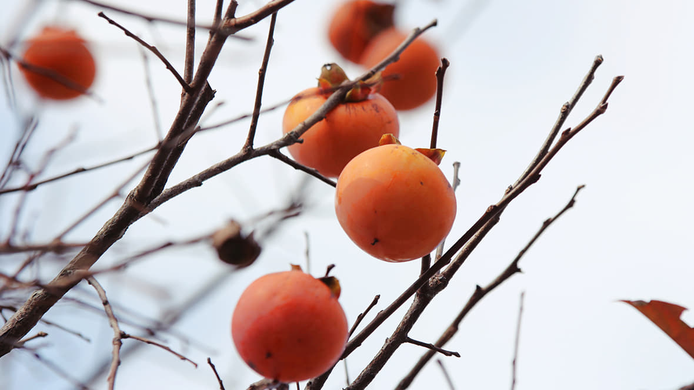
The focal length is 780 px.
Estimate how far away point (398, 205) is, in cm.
42.7
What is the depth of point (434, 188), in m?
0.436
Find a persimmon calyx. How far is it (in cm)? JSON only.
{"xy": [340, 77], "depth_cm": 55.5}
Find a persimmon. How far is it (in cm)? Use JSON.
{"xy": [395, 202], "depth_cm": 42.7}
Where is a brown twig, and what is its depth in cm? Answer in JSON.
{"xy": [261, 85], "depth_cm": 44.7}
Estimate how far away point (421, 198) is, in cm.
43.0
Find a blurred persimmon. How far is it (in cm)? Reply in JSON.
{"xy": [404, 69], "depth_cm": 63.4}
